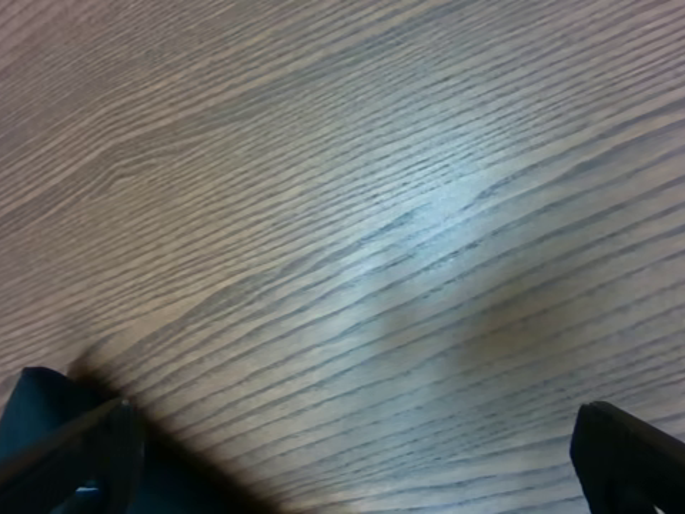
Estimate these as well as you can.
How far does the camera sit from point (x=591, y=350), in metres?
0.205 m
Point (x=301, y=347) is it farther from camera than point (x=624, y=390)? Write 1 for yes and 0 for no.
1
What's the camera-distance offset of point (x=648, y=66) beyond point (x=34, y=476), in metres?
0.131 m
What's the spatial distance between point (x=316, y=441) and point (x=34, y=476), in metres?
0.190 m
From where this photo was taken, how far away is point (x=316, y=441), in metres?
0.242 m
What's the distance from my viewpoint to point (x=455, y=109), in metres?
0.220 m
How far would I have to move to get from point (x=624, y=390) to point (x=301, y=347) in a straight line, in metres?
0.154 m
